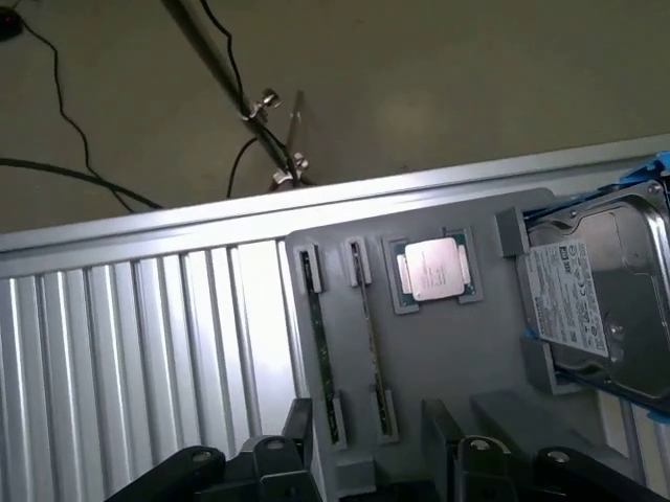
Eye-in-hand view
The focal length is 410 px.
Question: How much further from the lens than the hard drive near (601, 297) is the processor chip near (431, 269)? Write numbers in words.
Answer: nine centimetres

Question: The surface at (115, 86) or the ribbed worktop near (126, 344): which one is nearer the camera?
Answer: the ribbed worktop near (126, 344)

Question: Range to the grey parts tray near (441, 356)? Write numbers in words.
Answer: thirty centimetres

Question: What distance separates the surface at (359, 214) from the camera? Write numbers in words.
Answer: thirty-three centimetres

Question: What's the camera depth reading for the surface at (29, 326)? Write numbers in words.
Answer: thirty-three centimetres

